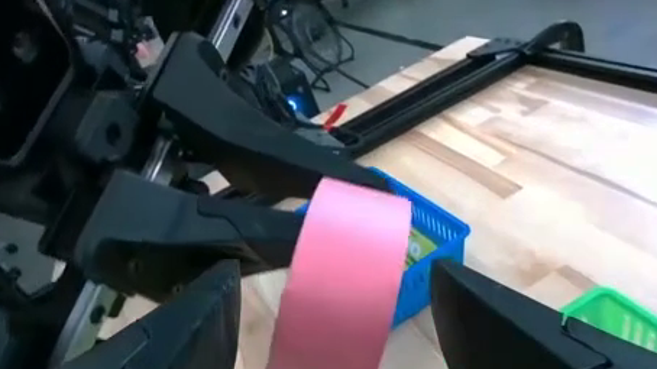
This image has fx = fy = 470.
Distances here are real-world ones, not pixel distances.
1. Report the point-to-point distance between pixel (70, 225) and pixel (217, 243). Roughly is fine.
6 cm
2. Compute the depth of pixel (502, 230) in camera coordinates. Roughly is fine.
42 cm
3. Next: pixel (217, 243) or pixel (70, 225), which is closer to the camera?
Pixel (217, 243)
4. Judging from the image, how far is pixel (502, 230) from pixel (569, 149)? Roughly is fine.
13 cm
5. Now find how far pixel (64, 245) is from pixel (539, 242). Roughly is fine.
36 cm
